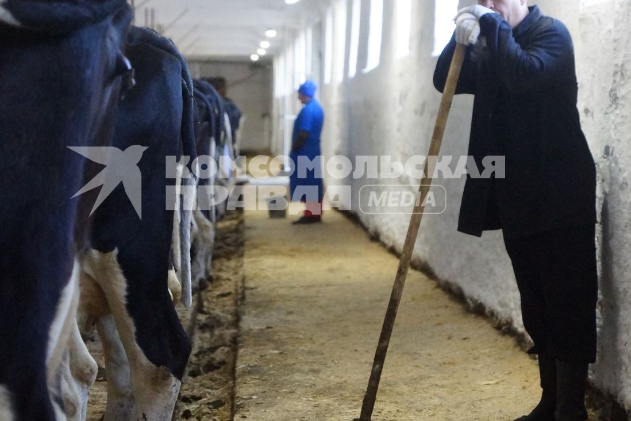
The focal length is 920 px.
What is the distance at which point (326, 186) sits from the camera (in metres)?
16.7

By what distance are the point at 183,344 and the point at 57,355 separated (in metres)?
1.34

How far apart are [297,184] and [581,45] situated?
944 cm

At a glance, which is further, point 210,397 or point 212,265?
point 212,265

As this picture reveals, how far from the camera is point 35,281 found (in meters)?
1.69

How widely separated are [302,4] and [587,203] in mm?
17788

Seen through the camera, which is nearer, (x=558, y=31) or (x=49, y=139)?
(x=49, y=139)

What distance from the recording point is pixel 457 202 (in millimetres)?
6944

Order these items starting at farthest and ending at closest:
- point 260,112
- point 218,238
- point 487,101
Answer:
point 260,112
point 218,238
point 487,101

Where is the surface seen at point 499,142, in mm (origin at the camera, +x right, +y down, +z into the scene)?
(783, -290, 3942)

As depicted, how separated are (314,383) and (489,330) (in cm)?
152

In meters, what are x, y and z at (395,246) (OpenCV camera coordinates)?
(0.84, 0.38, 9.71)

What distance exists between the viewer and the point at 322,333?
6098 millimetres

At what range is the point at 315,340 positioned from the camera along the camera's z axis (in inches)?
232

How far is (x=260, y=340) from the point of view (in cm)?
591

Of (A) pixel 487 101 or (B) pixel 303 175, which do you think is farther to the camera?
(B) pixel 303 175

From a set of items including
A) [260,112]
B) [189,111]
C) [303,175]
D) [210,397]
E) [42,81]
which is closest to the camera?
[42,81]

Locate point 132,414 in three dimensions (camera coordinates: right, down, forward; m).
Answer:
(-0.70, 0.78, 3.53)

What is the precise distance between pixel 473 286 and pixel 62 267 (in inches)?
198

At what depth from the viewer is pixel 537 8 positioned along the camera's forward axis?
399 centimetres

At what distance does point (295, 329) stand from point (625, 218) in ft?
9.17

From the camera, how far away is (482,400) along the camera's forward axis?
4563 mm

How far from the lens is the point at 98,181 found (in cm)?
230
